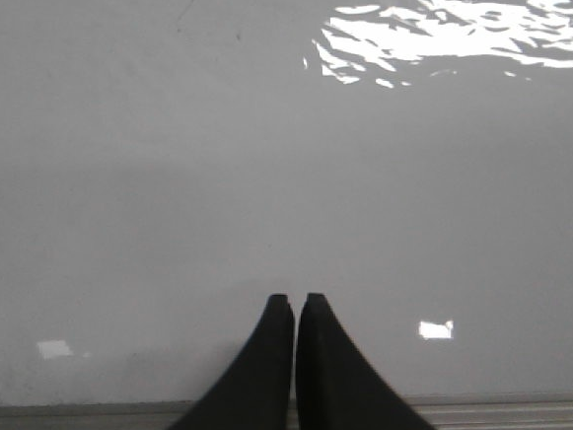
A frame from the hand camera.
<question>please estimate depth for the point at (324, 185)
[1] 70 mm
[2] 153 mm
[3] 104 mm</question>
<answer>[2] 153 mm</answer>
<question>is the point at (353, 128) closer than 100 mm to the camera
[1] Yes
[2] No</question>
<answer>[2] No</answer>
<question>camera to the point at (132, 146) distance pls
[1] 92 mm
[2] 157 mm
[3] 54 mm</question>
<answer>[2] 157 mm</answer>
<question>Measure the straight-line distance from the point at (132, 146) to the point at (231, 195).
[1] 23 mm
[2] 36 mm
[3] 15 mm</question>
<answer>[2] 36 mm</answer>
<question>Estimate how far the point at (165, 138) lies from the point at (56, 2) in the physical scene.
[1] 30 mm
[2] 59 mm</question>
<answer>[2] 59 mm</answer>
